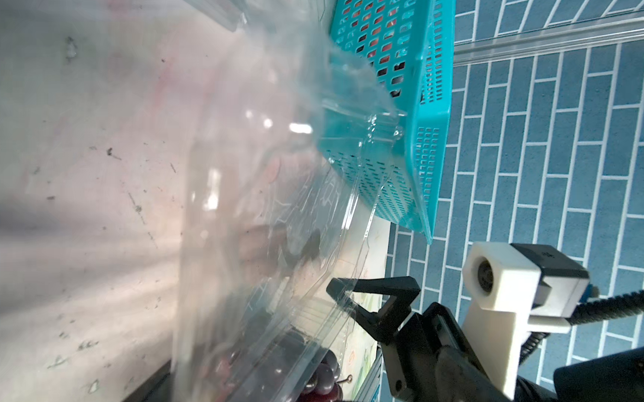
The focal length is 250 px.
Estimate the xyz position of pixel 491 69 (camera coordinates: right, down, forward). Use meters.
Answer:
(0.389, -0.282, 0.599)

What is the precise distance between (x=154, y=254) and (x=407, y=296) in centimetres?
18.2

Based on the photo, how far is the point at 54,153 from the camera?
9.2 cm

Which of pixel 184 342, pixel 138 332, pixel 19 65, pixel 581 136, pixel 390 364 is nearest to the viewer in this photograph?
pixel 19 65

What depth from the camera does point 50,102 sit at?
0.091m

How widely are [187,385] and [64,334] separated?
6.2cm

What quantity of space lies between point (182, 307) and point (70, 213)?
7.3cm

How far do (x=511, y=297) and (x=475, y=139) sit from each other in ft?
1.903

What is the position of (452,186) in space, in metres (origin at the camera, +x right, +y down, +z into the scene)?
(0.322, -0.032, 0.628)

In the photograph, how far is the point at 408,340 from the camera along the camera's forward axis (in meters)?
0.201

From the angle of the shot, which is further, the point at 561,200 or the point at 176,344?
the point at 561,200

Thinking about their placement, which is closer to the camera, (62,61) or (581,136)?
(62,61)

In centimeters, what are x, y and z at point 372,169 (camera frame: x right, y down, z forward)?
(4.7, -2.7, 24.2)

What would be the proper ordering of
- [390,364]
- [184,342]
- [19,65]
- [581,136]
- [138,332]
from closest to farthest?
[19,65] → [138,332] → [184,342] → [390,364] → [581,136]

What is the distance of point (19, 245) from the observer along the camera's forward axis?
0.281 ft

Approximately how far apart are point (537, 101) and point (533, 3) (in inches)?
7.02

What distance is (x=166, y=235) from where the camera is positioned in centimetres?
13.2

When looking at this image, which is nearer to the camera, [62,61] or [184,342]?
[62,61]

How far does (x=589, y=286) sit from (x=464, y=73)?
628 mm

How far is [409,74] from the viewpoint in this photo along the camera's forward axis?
17.5 cm

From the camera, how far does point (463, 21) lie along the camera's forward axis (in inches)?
20.91

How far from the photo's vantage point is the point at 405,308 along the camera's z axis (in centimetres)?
20.2

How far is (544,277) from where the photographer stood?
12.7cm
